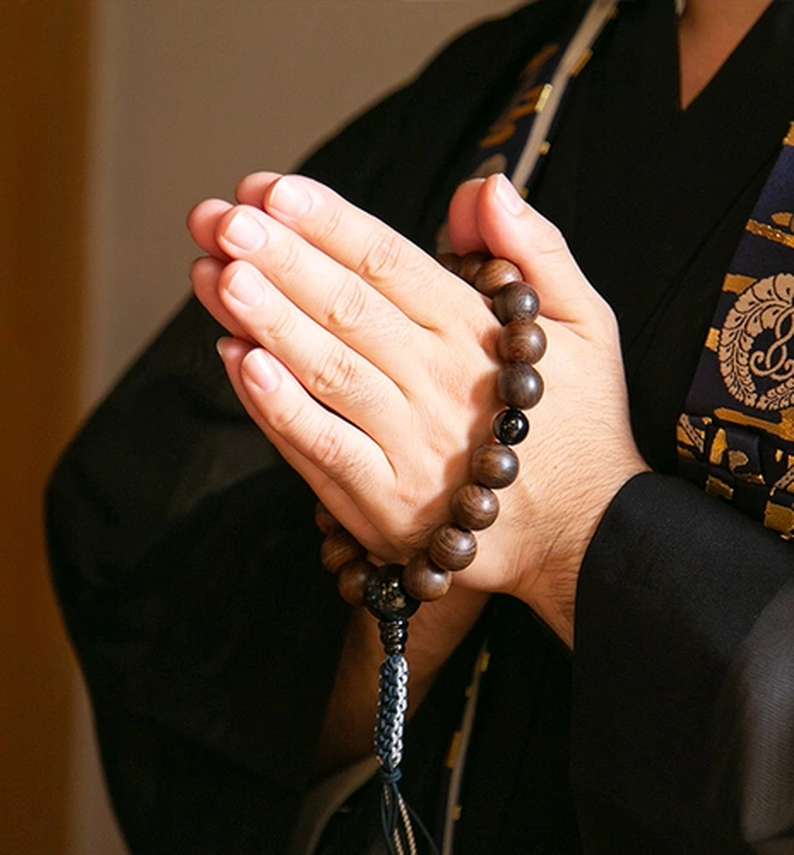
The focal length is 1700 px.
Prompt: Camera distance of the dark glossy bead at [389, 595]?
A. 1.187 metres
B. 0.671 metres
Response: B

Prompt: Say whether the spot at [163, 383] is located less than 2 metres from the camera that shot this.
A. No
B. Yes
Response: B

